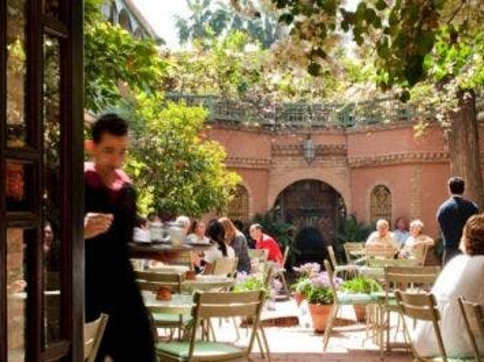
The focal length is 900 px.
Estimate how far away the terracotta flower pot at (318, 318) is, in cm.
943.0
